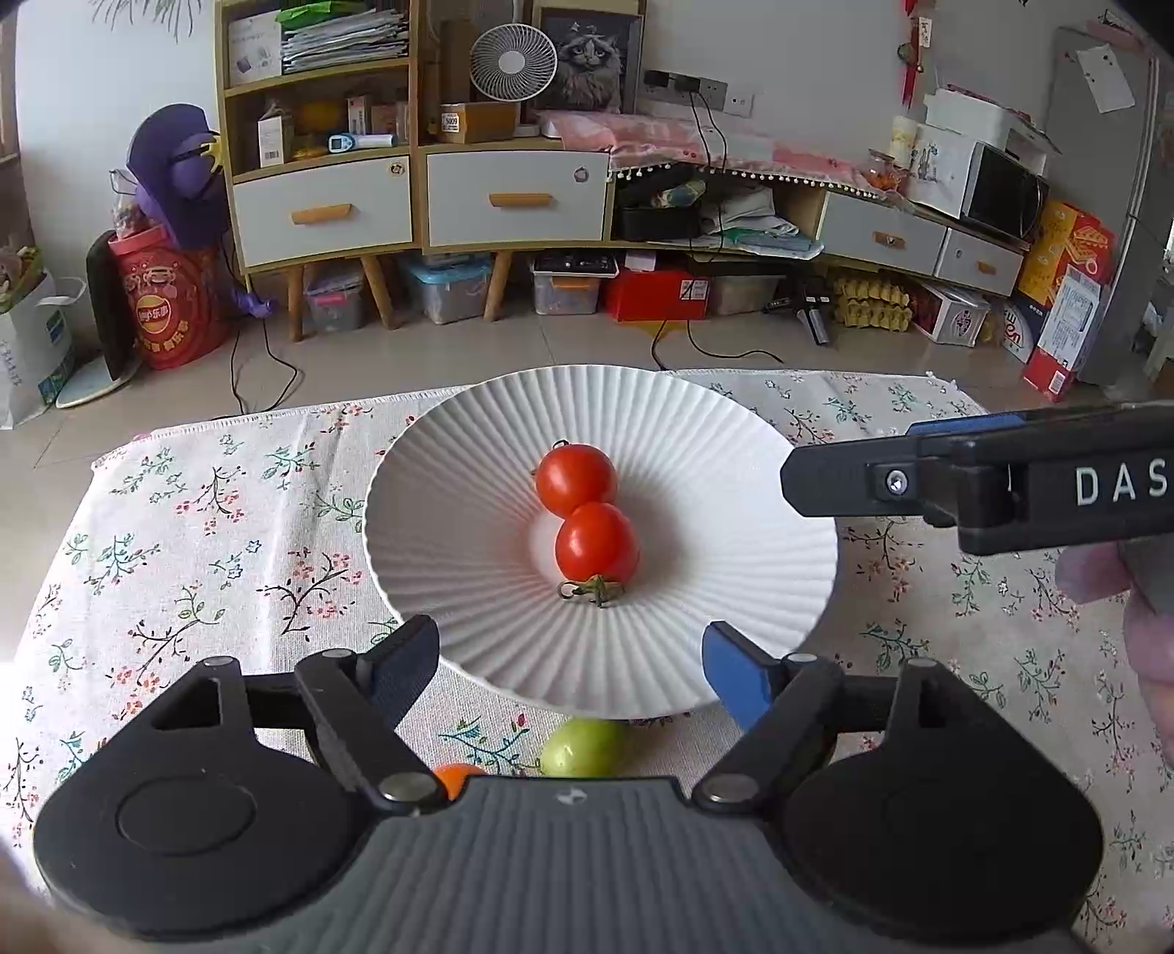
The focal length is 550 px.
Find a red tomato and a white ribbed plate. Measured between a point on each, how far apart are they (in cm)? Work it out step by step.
Red tomato: at (577, 475), depth: about 24.7 cm
White ribbed plate: at (458, 531), depth: about 24.1 cm
Gap across the image: about 5.8 cm
Depth gap = 24.7 - 24.1 = 0.6 cm
Distance = sqrt(gap across the image^2 + depth gap^2) = sqrt(5.8^2 + 0.6^2) = 5.8 cm
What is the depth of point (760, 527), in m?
0.243
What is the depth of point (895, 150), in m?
1.143
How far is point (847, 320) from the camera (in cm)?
130.4
